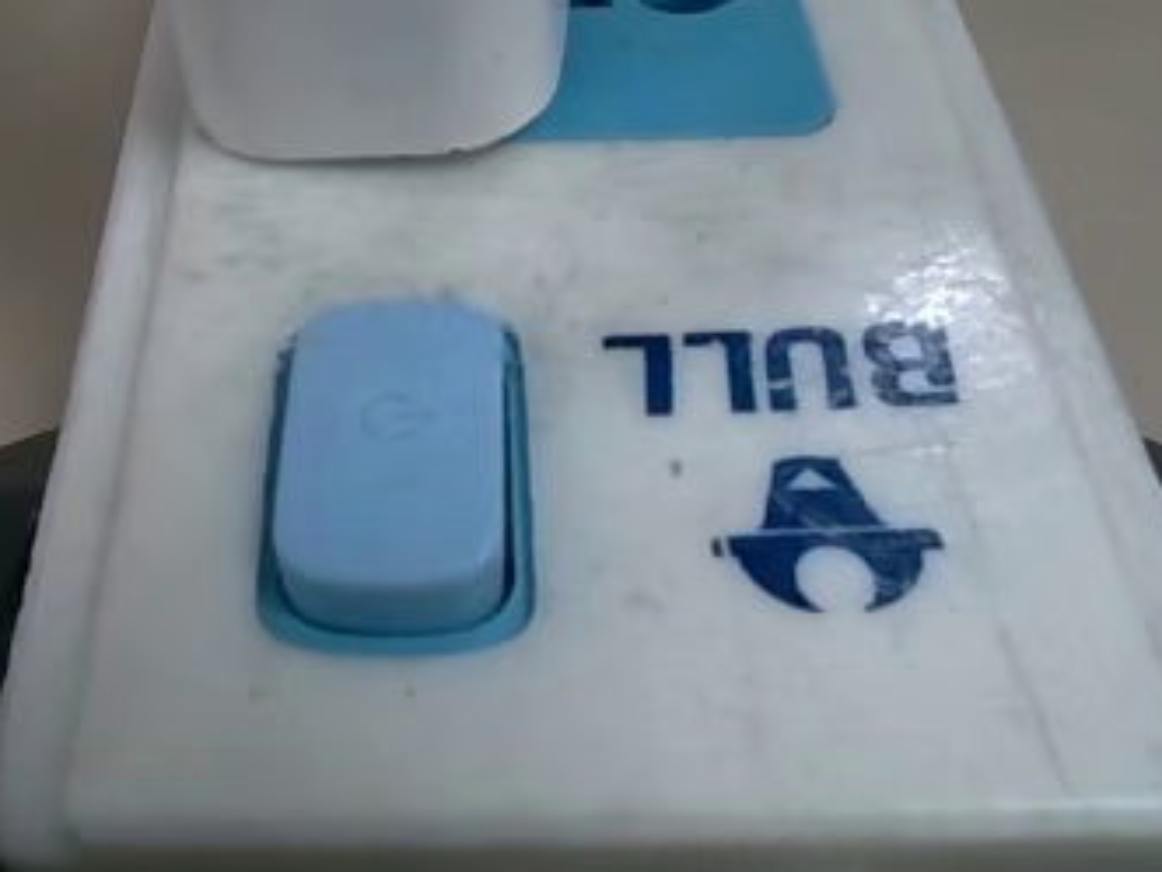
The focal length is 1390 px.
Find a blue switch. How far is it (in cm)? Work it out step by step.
Position in the image: (390, 471)
Opposite edges: (395, 299), (395, 653)
Size in pixels = 653 - 299 = 354 px
Real size: about 1.8 cm
Distance = focal length * real size / size in pixels = 1390 * 1.8 / 354 = 7.1 cm
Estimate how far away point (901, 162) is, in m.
0.081
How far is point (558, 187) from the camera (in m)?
0.080
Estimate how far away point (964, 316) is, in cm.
7.4
